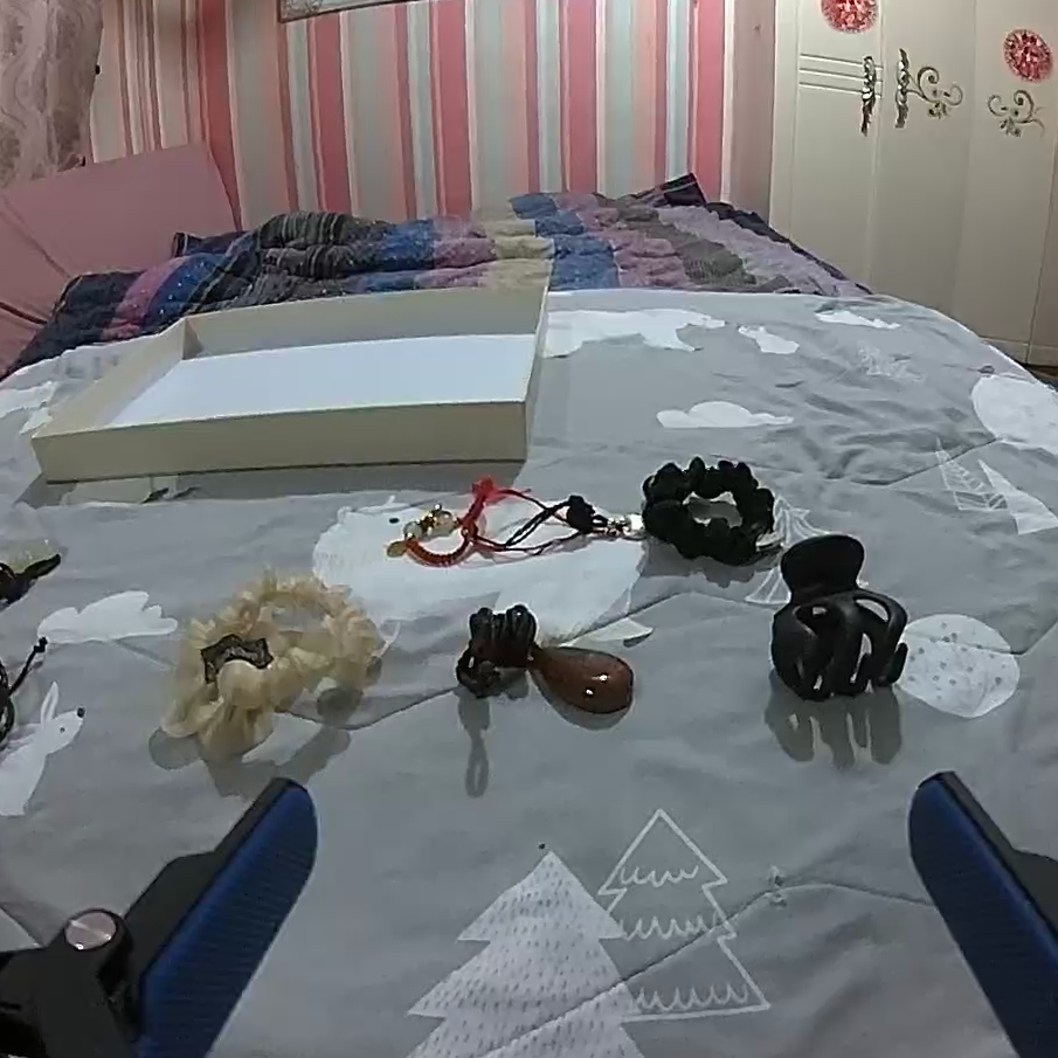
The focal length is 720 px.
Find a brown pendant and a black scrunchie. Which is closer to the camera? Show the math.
Brown pendant: pixel (590, 678), depth ≈ 24.1 cm
Black scrunchie: pixel (726, 541), depth ≈ 30.1 cm
Depths: 24.1 < 30.1
Closer to the camera: brown pendant
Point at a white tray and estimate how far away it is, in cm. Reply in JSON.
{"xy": [402, 378], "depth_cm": 47.9}
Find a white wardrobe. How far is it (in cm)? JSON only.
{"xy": [928, 119], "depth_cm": 209.2}
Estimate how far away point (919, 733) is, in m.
0.228
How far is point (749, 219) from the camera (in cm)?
234.2
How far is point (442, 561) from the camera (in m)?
0.304
